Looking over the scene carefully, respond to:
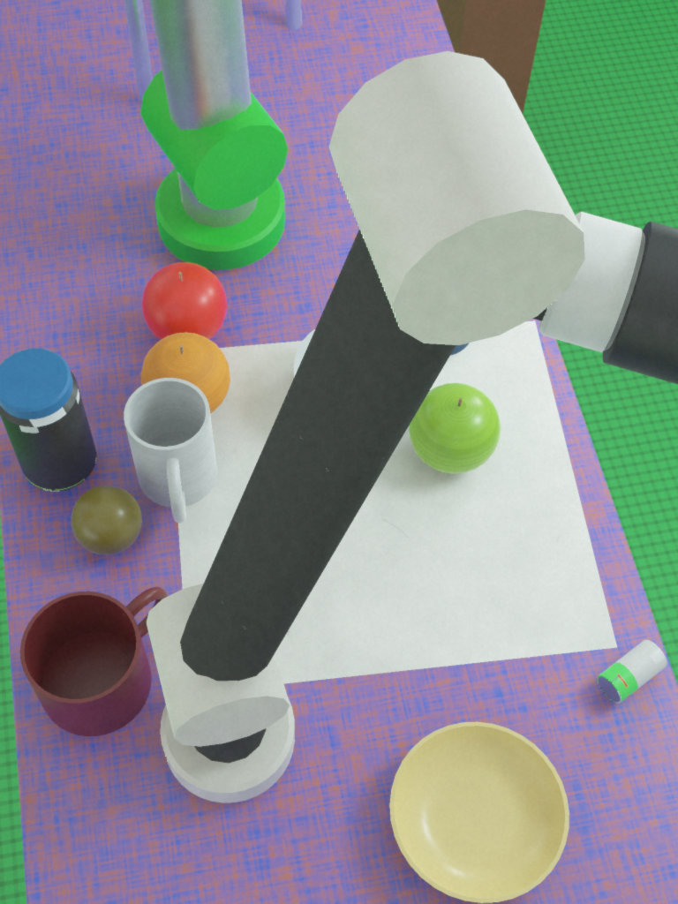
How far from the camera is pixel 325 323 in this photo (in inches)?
20.84

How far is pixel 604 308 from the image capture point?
0.668 metres

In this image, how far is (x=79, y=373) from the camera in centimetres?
111.0

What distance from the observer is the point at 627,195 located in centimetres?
248.7

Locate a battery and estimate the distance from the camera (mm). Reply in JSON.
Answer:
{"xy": [632, 671], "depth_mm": 951}

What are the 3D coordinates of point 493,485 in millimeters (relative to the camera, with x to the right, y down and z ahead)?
(132, 28, 1062)

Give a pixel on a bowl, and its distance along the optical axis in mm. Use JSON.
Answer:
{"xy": [479, 812], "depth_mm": 915}

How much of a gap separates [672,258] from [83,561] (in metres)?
0.561

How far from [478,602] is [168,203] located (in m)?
0.481

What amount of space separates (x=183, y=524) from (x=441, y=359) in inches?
21.65

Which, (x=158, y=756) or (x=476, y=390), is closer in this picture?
(x=158, y=756)

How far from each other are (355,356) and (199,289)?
58.5 centimetres

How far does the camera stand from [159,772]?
92.8 cm

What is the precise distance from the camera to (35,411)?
3.086 feet

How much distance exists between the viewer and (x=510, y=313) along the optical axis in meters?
0.480

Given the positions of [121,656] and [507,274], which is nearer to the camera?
[507,274]

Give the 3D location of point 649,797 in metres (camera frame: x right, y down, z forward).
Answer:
(0.233, 0.260, 0.927)

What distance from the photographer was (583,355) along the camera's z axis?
89.88 inches
